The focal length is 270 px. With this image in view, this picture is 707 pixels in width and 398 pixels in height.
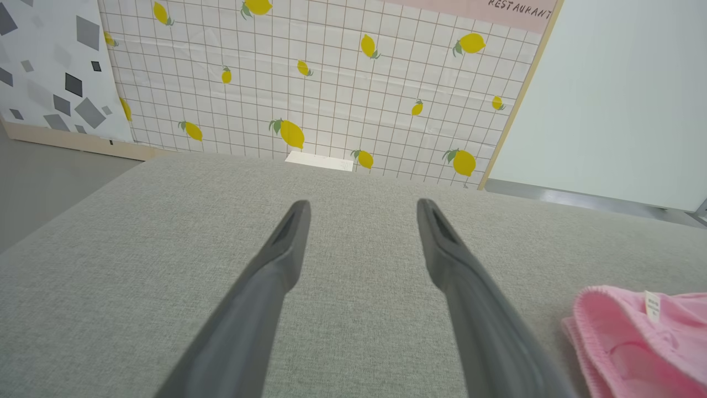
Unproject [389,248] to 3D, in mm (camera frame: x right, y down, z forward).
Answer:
(38, 59, 266)

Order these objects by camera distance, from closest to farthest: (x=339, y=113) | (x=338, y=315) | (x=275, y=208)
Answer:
(x=338, y=315)
(x=275, y=208)
(x=339, y=113)

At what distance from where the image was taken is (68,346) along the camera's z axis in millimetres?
158

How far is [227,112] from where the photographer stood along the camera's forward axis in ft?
2.814

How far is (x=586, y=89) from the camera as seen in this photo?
895mm

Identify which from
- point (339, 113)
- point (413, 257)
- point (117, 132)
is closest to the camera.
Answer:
point (413, 257)

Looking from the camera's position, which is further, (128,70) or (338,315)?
(128,70)

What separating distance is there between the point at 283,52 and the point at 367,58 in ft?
0.778

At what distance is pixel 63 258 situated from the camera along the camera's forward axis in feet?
0.704

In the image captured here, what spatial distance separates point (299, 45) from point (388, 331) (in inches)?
30.15

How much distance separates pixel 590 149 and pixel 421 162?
0.696m

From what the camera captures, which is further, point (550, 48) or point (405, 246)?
point (550, 48)

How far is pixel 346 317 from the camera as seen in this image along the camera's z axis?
198 millimetres

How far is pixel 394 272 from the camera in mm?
240

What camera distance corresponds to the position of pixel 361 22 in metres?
0.711

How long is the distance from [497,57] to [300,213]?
850 mm

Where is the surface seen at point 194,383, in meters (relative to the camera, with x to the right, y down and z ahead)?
(-0.029, 0.036, 0.048)

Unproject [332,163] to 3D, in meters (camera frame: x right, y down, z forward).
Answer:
(-0.063, -0.083, 0.885)

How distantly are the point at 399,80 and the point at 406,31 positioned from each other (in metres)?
0.126

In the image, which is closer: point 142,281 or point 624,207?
point 142,281

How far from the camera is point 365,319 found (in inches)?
7.83

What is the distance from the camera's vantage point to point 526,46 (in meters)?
0.715

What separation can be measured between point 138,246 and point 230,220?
7.8 cm
